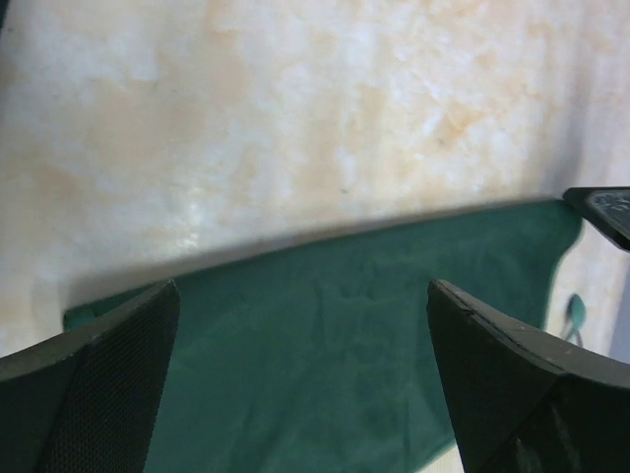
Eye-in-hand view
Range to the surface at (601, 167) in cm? about 53.3 centimeters
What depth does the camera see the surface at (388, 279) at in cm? about 30.3 centimeters
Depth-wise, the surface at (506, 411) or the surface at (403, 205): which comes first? the surface at (506, 411)
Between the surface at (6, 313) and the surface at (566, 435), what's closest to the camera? the surface at (566, 435)
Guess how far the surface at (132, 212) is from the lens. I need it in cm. about 18.3 centimeters
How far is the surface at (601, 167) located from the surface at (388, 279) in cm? about 39.9 centimeters
